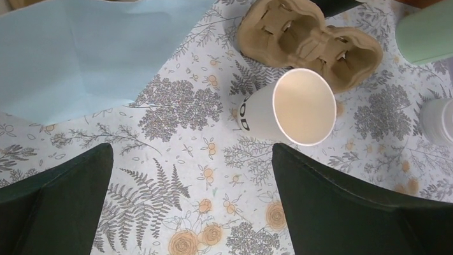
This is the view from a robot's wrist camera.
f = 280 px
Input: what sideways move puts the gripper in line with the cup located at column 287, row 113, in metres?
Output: right by 0.13
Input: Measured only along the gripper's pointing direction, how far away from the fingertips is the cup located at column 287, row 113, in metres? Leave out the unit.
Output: 0.16
